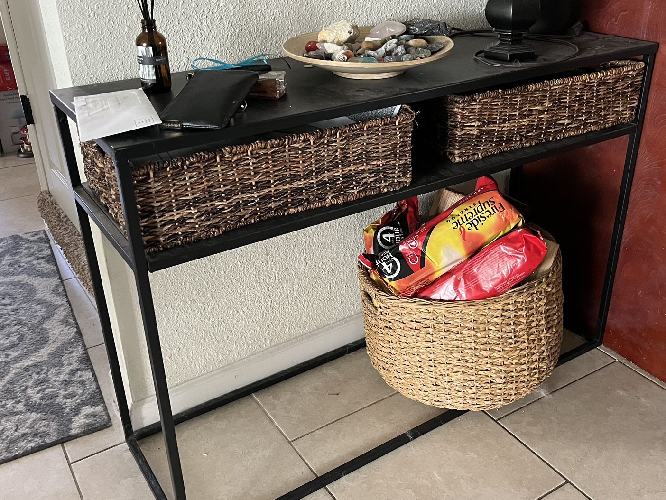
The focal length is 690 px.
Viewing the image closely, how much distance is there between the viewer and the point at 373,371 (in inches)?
74.8

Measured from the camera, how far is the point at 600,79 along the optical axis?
59.1 inches

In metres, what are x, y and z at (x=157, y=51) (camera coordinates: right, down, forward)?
(-0.31, -0.35, 1.23)

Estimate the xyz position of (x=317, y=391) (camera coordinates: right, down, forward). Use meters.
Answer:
(-0.04, 0.37, 1.83)

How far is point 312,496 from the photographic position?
4.99 feet

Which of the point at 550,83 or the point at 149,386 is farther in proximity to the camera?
the point at 149,386

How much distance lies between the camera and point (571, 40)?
163 centimetres

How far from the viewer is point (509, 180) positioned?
6.85 ft

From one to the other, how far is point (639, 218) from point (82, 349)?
159cm

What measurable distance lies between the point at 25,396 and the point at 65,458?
0.94 ft

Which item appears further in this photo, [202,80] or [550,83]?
[550,83]

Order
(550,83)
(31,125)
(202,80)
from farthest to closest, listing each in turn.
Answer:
(31,125) → (550,83) → (202,80)

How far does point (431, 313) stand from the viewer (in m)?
1.52

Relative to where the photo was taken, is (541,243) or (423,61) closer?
(423,61)

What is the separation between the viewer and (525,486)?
59.5 inches

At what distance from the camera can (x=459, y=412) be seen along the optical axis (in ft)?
5.65

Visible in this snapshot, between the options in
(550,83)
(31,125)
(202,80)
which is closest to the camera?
(202,80)

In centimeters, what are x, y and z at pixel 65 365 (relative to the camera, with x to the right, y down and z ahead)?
(-75, 32, 198)

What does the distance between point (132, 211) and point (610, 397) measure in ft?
4.29

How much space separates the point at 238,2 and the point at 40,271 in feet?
4.75

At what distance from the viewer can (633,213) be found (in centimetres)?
176

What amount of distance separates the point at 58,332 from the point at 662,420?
1.70 m

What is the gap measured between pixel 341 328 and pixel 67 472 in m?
0.77
